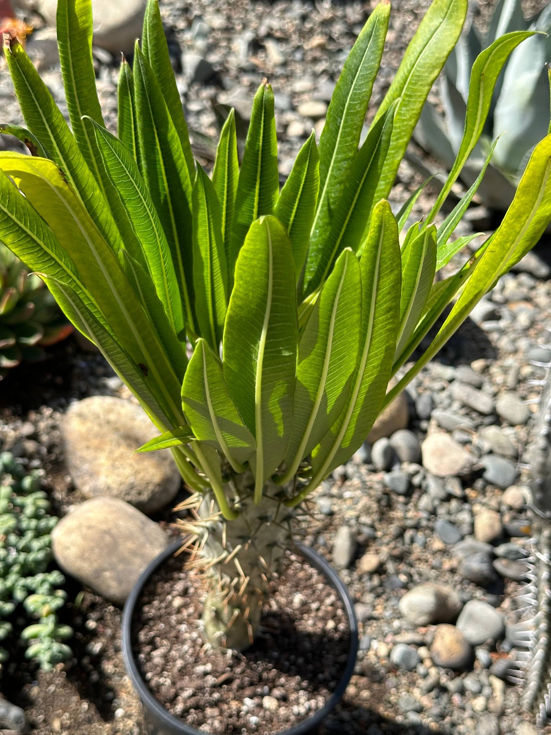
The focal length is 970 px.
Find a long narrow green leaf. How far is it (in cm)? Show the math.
Location: (368, 351)
Edge pixels: (297, 503), (388, 203)
Span in the image = sqrt((388 - 297)^2 + (503 - 203)^2) = 313 px
Actual span: about 15.0 cm
Distance from the camera = focal length * actual span / span in the image = 970 * 15.0 / 313 = 46.5 cm
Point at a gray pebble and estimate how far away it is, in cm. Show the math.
Location: (481, 623)
Edge pixels: (460, 612), (502, 634)
Span in the image = sqrt((502 - 460)^2 + (634 - 612)^2) = 47 px
Actual span: about 3.8 cm
Distance from the camera = focal length * actual span / span in the image = 970 * 3.8 / 47 = 78.4 cm
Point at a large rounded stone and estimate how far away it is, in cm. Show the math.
Location: (113, 454)
Edge pixels: (70, 407), (167, 503)
Span in the image = sqrt((167 - 70)^2 + (503 - 407)^2) = 136 px
Actual span: about 11.7 cm
Distance from the camera = focal length * actual span / span in the image = 970 * 11.7 / 136 = 83.4 cm
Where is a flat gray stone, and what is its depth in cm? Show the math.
Location: (107, 546)
Edge pixels: (51, 540), (161, 550)
Span in the image = sqrt((161 - 51)^2 + (550 - 540)^2) = 110 px
Actual span: about 8.7 cm
Distance from the camera = focal length * actual span / span in the image = 970 * 8.7 / 110 = 76.7 cm
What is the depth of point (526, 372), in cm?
95.5
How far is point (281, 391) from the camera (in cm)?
46.7
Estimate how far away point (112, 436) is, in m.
0.842
